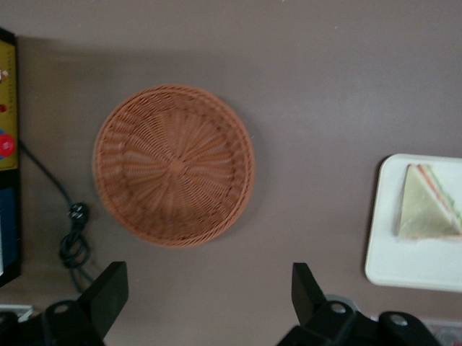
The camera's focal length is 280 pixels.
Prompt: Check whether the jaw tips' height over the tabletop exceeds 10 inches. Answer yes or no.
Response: yes

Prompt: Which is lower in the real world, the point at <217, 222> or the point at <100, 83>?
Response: The point at <100, 83> is lower.

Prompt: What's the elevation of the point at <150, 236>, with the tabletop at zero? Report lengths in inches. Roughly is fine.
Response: It's 2 inches up.

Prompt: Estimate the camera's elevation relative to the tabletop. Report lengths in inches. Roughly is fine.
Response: It's 22 inches up.

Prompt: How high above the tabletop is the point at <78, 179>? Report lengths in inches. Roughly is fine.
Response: It's 0 inches up.

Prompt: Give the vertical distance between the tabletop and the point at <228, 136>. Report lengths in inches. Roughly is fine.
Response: It's 1 inch up.

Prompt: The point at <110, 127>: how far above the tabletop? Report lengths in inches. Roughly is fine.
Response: Its height is 2 inches.

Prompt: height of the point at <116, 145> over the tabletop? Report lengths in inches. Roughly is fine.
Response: Its height is 1 inch.

